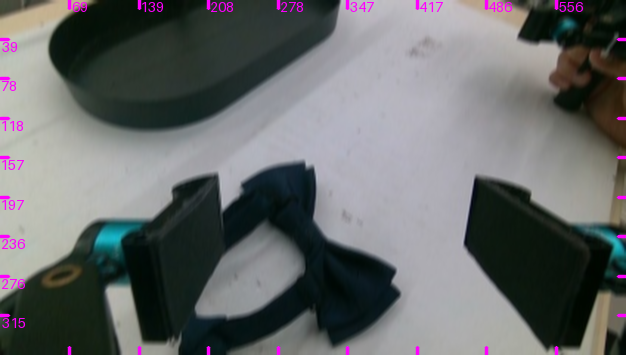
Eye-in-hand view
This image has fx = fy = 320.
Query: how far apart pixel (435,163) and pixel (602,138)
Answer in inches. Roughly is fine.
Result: Close to 7 in.
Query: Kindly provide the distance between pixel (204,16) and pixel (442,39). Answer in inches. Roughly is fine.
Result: Around 11 in, point to point.
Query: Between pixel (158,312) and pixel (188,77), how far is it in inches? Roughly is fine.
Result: Close to 10 in.
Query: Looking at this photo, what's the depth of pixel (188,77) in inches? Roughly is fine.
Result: I'd say 11 in.
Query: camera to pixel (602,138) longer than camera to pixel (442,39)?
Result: no
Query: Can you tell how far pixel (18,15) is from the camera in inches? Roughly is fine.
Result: Pixel (18,15) sits about 13 in away.
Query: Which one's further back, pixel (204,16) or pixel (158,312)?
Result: I think pixel (204,16).
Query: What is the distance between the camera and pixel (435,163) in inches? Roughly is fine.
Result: 10 in, roughly.
